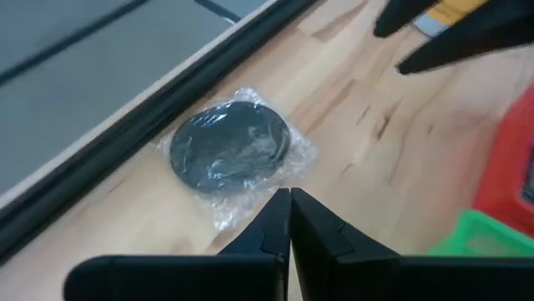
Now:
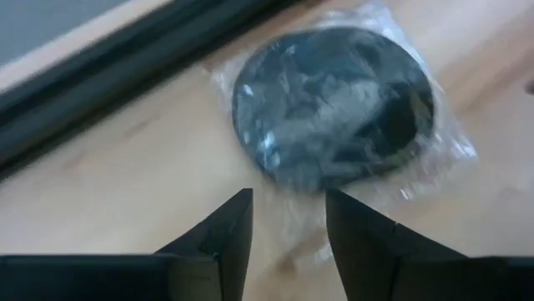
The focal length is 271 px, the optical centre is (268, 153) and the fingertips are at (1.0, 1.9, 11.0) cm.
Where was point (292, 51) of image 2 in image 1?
[200, 121]
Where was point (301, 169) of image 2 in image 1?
[231, 181]
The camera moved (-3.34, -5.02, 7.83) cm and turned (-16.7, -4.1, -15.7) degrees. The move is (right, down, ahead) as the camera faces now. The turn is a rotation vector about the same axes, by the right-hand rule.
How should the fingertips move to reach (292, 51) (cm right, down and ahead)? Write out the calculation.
Same point in image 1: (200, 121)
Lens distortion: small
Corrected for the turn = (200, 121) rotated by (16.7, 4.1, 15.7) degrees = (238, 21)
Shift in x = 238 - 292 = -54 px
Pixels from centre = 238 - 268 = -30 px
Depth = (focal length * move right - pixels from centre * move ahead) / shift = (271 * (-3.34) - (-30) * 7.83) / (-54) = (-905.14 - (-234.9)) / (-54) = -670.24 / (-54) = 12.4 cm
Right of the camera = (x - centre x) * depth / focal length = (292 - 268) * 12.4 / 271 = 1.1 cm
Down from the camera = (y - centre y) * depth / focal length = (51 - 153) * 12.4 / 271 = -4.7 cm
Offset = (right, down, depth) - fingertips = (1.1, -4.7, 12.4) - (1.0, 1.9, 11.0) = (0.1, -6.6, 1.4) cm
Between the fingers? no
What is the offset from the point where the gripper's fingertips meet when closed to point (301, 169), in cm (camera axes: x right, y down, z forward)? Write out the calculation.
Same point in image 1: (231, 181)
Lens distortion: small
Corrected for the turn = (231, 181) rotated by (16.7, 4.1, 15.7) degrees = (255, 94)
Shift in y = 94 - 169 = -75 px
Pixels from centre = 94 - 153 = -59 px
Depth = (focal length * move down - pixels from centre * move ahead) / shift = (271 * (-5.02) - (-59) * 7.83) / (-75) = (-1360.42 - (-461.97)) / (-75) = -898.45 / (-75) = 12.0 cm
Right of the camera = (x - centre x) * depth / focal length = (301 - 268) * 12.0 / 271 = 1.5 cm
Down from the camera = (y - centre y) * depth / focal length = (169 - 153) * 12.0 / 271 = 0.7 cm
Offset = (right, down, depth) - fingertips = (1.5, 0.7, 12.0) - (1.0, 1.9, 11.0) = (0.5, -1.2, 1.0) cm
Between the fingers? maybe
